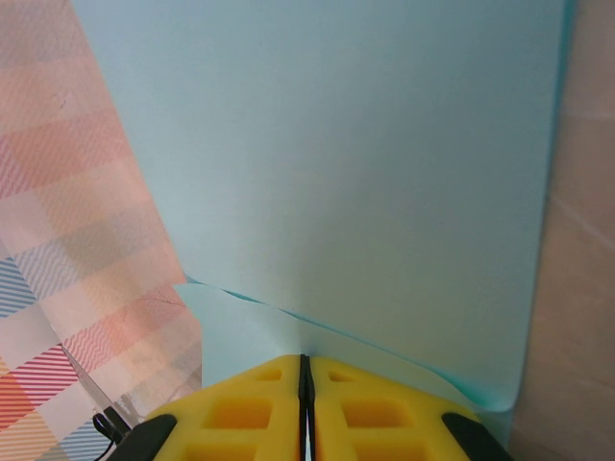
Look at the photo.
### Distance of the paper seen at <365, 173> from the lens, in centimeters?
6

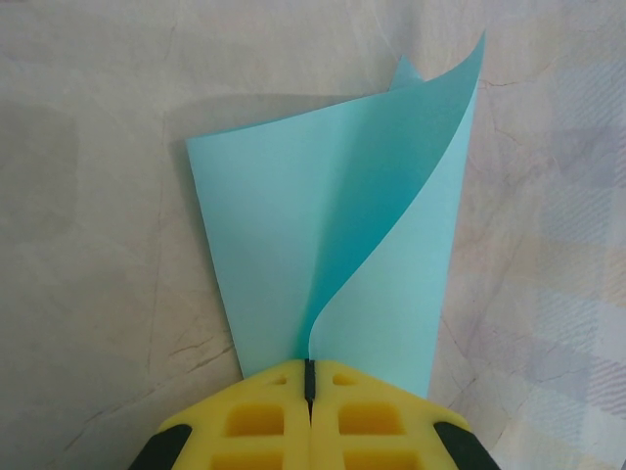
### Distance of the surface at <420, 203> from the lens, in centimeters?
10

